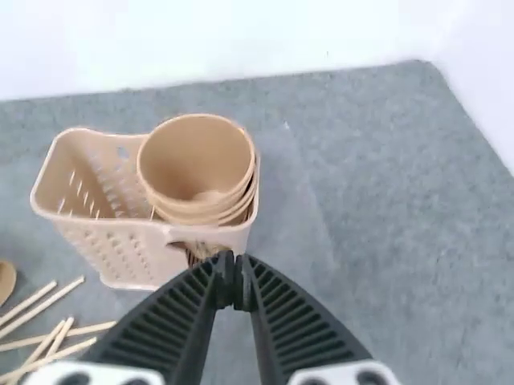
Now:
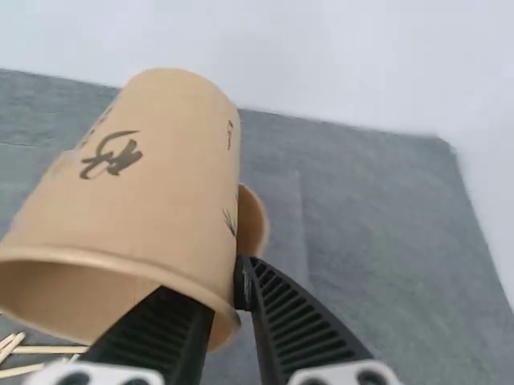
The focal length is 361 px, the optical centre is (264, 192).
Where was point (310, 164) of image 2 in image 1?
[300, 115]
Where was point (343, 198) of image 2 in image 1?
[340, 138]
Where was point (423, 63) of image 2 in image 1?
out of view
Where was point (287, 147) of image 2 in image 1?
[274, 105]
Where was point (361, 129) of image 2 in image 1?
[343, 71]
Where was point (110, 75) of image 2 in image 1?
[91, 81]
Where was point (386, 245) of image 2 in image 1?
[393, 171]
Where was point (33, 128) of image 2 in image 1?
[34, 145]
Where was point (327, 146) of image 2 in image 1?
[313, 95]
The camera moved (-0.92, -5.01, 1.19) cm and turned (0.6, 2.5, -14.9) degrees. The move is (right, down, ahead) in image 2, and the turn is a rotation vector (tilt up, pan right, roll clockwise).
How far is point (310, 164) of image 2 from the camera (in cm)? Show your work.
Match in image 1: (300, 115)
Lens distortion: small
Without the rotation = (300, 115) rotated by (-0.6, -2.5, 14.9) degrees = (302, 129)
Disparity in y = 129 - 164 = -35 px
Pixels from centre = 129 - 192 = -63 px
Depth = (focal length × move down - pixels from centre × move ahead) / disparity = (361 × (-5.01) - (-63) × 1.19) / (-35) = (-1808.61 - (-74.97)) / (-35) = -1733.64 / (-35) = 49.5 cm
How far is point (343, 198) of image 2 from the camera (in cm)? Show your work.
Match in image 1: (340, 138)
Lens distortion: small
Without the rotation = (340, 138) rotated by (-0.6, -2.5, 14.9) degrees = (334, 161)
Disparity in y = 161 - 198 = -37 px
Pixels from centre = 161 - 192 = -31 px
Depth = (focal length × move down - pixels from centre × move ahead) / disparity = (361 × (-5.01) - (-31) × 1.19) / (-37) = (-1808.61 - (-36.89)) / (-37) = -1771.72 / (-37) = 47.9 cm
